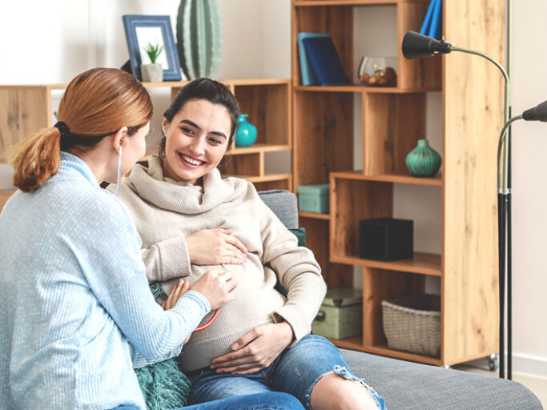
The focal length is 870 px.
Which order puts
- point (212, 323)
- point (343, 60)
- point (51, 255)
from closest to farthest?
1. point (51, 255)
2. point (212, 323)
3. point (343, 60)

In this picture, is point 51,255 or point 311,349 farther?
point 311,349

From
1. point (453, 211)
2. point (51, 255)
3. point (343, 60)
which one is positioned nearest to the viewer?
point (51, 255)

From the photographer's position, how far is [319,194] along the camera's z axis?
4131 millimetres

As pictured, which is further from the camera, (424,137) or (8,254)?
(424,137)

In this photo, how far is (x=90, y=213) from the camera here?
1.64m

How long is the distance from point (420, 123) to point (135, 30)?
4.52ft

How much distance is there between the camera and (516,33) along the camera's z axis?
12.3 feet

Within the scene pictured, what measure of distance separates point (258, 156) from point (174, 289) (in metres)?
2.04

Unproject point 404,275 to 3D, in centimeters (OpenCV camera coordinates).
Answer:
(62, 34, 414)

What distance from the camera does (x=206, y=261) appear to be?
2199mm

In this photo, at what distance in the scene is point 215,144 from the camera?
92.1 inches

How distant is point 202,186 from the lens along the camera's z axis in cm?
239

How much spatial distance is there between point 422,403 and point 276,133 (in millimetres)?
2357

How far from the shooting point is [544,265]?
3.72 meters

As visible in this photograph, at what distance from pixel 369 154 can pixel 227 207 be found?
1661 millimetres

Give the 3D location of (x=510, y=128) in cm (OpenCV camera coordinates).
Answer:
(96, -31, 353)

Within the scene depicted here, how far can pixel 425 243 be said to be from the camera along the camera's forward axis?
414cm

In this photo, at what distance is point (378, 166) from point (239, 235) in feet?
5.77

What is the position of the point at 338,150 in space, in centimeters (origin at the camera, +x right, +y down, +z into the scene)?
(33, -28, 440)

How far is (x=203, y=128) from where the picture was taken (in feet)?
7.63

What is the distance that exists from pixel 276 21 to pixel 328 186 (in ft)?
3.32

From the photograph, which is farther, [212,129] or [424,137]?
[424,137]
